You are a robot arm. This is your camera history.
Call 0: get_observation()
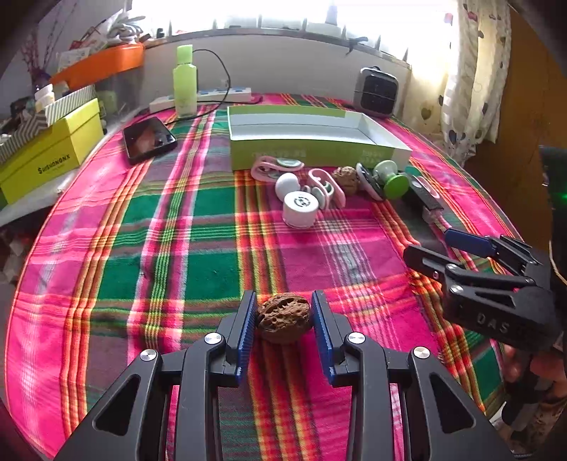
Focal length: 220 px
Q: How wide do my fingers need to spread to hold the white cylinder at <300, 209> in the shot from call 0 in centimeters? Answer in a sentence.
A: Width-wise, the white cylinder at <300, 209> in the shot from call 0 comes in at 2.8cm.
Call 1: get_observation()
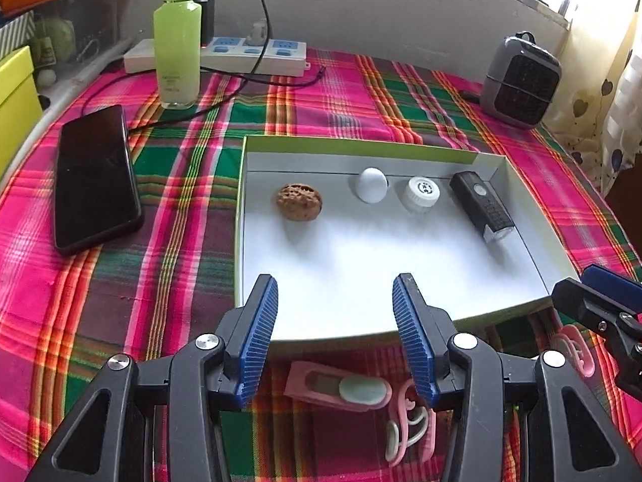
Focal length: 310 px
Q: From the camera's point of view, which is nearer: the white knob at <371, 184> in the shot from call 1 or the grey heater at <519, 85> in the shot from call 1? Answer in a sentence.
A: The white knob at <371, 184> in the shot from call 1 and the grey heater at <519, 85> in the shot from call 1 differ in depth, and the closer of them is the white knob.
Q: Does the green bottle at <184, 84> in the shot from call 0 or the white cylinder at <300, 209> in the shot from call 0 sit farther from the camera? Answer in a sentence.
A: When the green bottle at <184, 84> in the shot from call 0 and the white cylinder at <300, 209> in the shot from call 0 are compared by camera distance, the farther is the green bottle.
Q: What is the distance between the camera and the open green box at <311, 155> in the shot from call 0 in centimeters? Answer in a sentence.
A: In camera coordinates, the open green box at <311, 155> in the shot from call 0 has a depth of 22.6cm.
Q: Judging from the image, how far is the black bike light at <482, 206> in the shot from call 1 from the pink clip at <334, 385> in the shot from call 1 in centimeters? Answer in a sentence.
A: The straight-line distance between the black bike light at <482, 206> in the shot from call 1 and the pink clip at <334, 385> in the shot from call 1 is 17.7cm.
